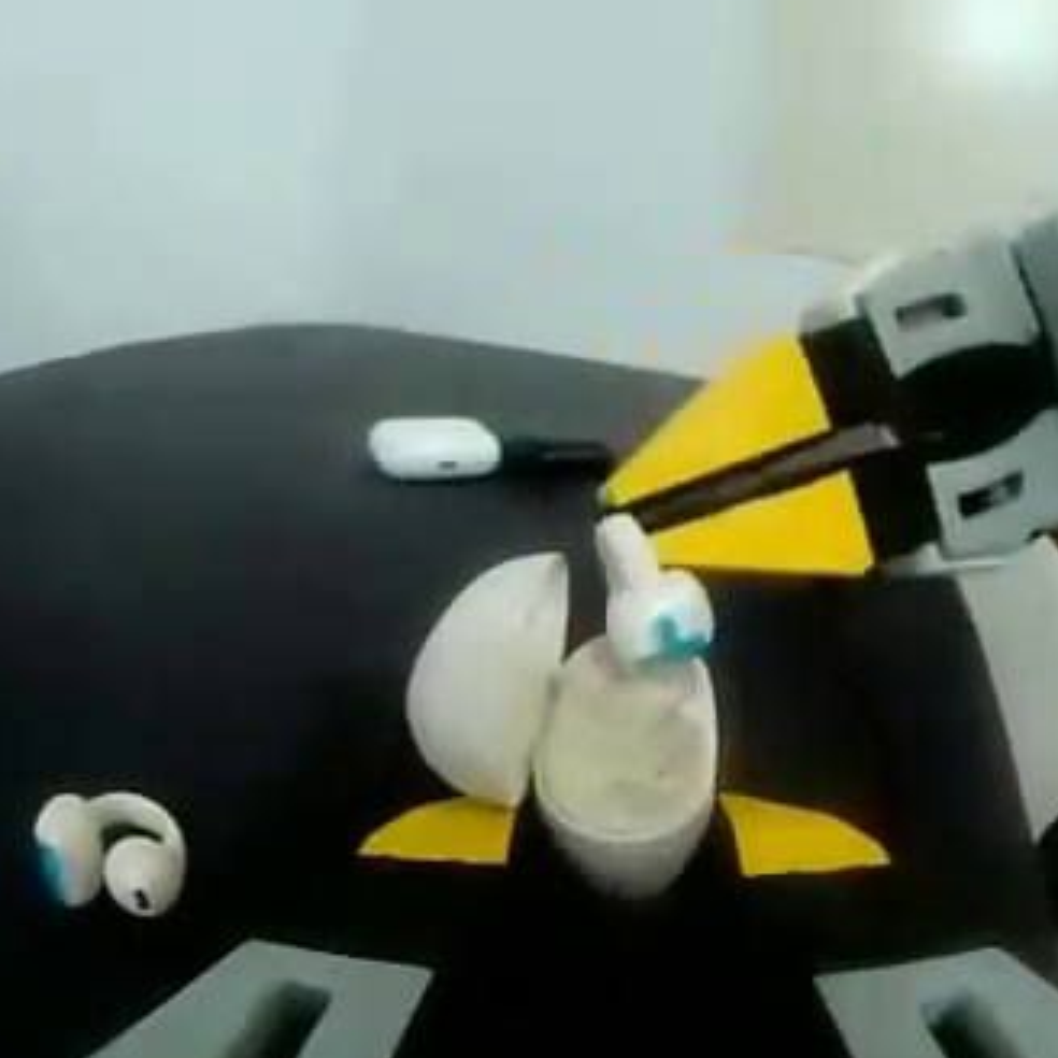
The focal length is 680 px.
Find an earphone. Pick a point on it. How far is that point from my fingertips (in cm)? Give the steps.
Where the fingertips would meet: pixel (610, 740), depth ≈ 12.4 cm
Earphone: pixel (659, 614), depth ≈ 11.8 cm
Ahead = object depth - fingertip depth = 11.8 - 12.4 = -0.6 cm
Right of the fingertips ≈ 0.9 cm
Down from the fingertips ≈ -2.6 cm
Distance = √(ahead² + right² + down²) = √((-0.6)² + 0.9² + (-2.6)²) = 2.8 cm
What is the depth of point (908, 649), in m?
0.21
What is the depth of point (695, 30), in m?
0.59
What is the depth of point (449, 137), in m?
0.69
